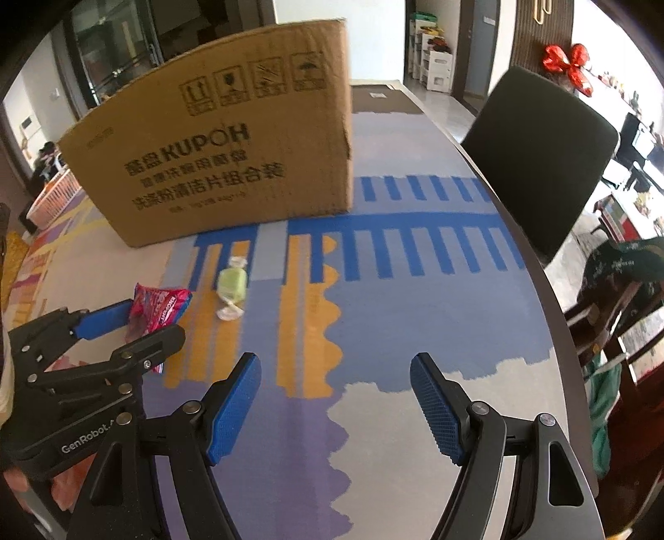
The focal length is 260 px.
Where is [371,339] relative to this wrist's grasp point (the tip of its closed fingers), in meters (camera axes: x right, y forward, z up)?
(0.020, 0.023, 0.004)

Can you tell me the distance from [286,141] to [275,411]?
16.3cm

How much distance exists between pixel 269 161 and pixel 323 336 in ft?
0.39

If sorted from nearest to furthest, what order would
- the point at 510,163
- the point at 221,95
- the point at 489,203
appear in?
the point at 221,95 → the point at 489,203 → the point at 510,163

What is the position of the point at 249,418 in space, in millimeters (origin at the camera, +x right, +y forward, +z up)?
(-51, 130, -78)

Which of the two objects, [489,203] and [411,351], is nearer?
[411,351]

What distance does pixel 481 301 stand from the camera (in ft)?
0.52

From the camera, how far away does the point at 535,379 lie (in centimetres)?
12.6

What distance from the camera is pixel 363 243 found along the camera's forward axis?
0.624 ft

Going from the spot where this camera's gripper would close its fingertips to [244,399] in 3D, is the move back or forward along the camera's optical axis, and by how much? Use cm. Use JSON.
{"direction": "back", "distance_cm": 3.6}

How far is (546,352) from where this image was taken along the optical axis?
0.438 feet

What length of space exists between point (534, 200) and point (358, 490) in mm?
614

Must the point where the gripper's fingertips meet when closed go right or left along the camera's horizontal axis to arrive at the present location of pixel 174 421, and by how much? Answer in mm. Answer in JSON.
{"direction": "left", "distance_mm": 52}

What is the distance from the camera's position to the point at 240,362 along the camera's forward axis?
10.5 centimetres

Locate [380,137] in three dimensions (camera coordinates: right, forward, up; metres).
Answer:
(0.056, 0.278, 0.185)

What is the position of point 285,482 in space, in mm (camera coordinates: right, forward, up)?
(-28, 110, -109)

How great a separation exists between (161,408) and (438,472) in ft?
0.59

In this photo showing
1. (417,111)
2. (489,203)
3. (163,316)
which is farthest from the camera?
(417,111)

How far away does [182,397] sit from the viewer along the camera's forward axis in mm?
136

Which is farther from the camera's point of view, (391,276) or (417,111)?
(417,111)

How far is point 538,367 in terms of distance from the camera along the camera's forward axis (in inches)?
5.10

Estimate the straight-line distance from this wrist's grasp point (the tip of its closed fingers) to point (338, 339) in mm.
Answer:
25

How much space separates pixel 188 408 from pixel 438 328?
0.468ft

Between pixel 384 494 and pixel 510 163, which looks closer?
pixel 384 494

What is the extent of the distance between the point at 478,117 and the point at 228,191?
70.6 cm

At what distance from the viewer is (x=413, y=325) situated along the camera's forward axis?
0.15 m

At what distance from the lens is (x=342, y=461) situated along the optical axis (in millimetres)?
116
